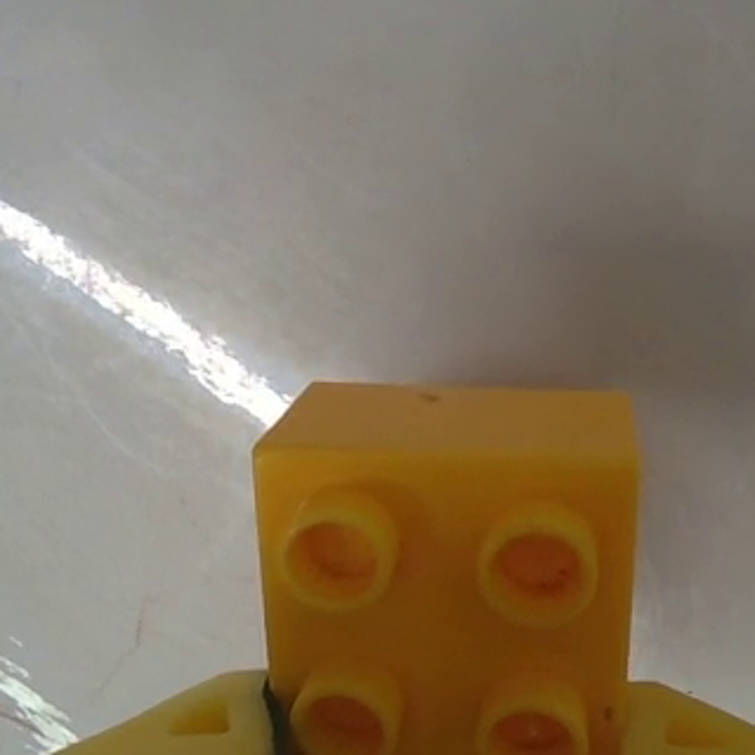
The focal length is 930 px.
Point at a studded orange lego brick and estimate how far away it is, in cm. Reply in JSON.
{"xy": [451, 527], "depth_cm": 7.5}
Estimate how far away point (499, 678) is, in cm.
7.9
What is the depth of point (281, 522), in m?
0.077
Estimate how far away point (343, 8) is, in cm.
11.7
